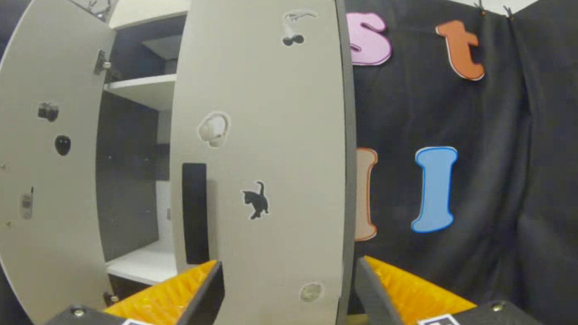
> Could you work out the distance between the spot at (314,215) and the spot at (496,53) (inches)? Answer in JSON.
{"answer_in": 39.3}
> Could you work out the distance between the spot at (255,222) and the spot at (496,256) (inches)? Answer in JSON.
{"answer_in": 39.0}
> Could you work out the distance between the spot at (462,104) and the spot at (514,134) (inches)? Answer in JSON.
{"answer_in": 10.6}
> Give me the range from the camera to the spot at (462,104). Measure in inches. Answer in JSON.
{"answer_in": 29.6}
> The spot at (514,134) or the spot at (255,222), farther from camera? Answer in JSON.
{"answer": "spot at (514,134)"}
> what depth is the spot at (337,38) at
Measure in inches. Answer in JSON.
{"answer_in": 16.1}
> I'd like the distance from the camera to the spot at (496,256). Measure in inches. Answer in JSON.
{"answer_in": 29.8}
> I need to know which of the spot at (496,53) and the spot at (314,215) is farther from the camera. Answer in JSON.
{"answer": "spot at (496,53)"}
